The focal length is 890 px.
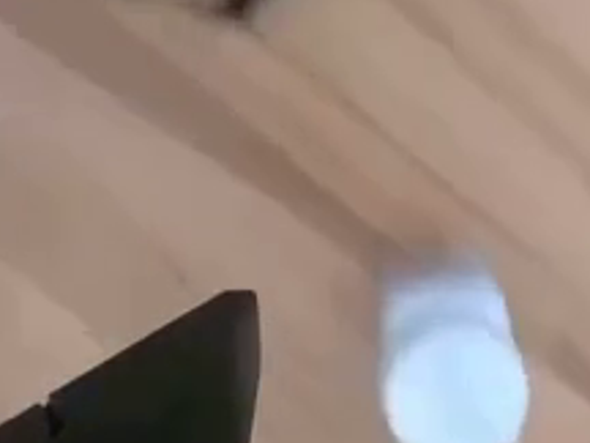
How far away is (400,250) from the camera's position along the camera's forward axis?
12.39 inches

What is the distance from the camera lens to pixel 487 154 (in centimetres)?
30.7

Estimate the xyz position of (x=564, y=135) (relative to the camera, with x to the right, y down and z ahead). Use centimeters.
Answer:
(9.5, -3.0, 30.3)

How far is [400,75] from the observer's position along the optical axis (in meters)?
0.305

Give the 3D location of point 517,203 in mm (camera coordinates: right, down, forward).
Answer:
(79, -6, 308)

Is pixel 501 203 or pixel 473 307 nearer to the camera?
pixel 473 307

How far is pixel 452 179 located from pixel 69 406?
245 millimetres

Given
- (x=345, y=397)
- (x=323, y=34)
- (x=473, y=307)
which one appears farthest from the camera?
(x=345, y=397)

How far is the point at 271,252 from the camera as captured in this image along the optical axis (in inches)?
12.55

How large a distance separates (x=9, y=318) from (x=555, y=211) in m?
0.197

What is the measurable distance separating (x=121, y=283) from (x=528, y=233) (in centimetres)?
14.5

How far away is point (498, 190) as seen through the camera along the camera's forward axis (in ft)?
1.011

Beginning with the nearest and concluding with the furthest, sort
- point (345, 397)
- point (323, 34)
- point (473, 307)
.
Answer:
point (473, 307) < point (323, 34) < point (345, 397)

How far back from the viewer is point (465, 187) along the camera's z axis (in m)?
0.309

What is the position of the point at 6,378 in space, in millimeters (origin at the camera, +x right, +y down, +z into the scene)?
(-101, 55, 334)

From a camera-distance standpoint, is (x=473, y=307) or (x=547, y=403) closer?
(x=473, y=307)

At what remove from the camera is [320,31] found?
11.99 inches

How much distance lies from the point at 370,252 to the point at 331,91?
58 mm

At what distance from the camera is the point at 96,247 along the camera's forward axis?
0.324 m

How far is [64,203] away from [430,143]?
0.425 feet

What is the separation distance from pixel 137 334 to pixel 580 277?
0.159 metres

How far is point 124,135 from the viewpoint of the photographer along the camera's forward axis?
12.46 inches

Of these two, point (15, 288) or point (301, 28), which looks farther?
point (15, 288)
